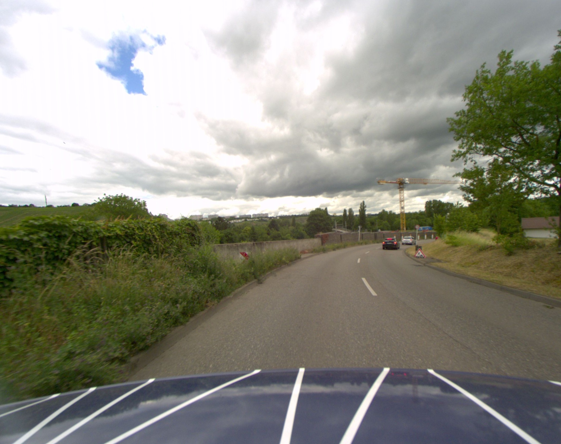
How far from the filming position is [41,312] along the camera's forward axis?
2.91 metres

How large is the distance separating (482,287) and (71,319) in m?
10.1

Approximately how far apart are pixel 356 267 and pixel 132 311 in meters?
13.1

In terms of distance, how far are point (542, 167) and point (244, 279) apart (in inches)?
398

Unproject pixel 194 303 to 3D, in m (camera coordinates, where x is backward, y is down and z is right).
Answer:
(-4.49, 1.45, -1.49)

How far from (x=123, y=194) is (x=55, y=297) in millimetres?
70113

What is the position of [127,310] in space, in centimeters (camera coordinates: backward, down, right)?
(-353, 121, -205)

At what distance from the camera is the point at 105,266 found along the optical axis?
4.63 meters

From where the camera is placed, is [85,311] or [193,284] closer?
[85,311]

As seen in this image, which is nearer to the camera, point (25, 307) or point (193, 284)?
point (25, 307)

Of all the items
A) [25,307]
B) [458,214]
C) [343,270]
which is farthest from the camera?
[458,214]

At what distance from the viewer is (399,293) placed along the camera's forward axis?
747 centimetres

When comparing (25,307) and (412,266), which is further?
(412,266)

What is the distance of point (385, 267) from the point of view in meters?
13.9

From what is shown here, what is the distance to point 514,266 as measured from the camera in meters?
8.78

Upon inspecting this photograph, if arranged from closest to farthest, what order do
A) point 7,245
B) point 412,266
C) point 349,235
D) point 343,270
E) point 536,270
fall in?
point 7,245 → point 536,270 → point 343,270 → point 412,266 → point 349,235

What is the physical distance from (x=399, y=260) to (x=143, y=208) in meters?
63.5

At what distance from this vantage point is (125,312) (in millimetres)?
3528

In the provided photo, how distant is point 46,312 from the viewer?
3.00 metres

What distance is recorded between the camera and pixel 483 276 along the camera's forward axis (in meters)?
9.51

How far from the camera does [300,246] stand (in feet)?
74.1

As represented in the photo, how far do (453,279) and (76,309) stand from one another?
11325mm

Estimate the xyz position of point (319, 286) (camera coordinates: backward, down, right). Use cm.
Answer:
(-900, 240, 149)
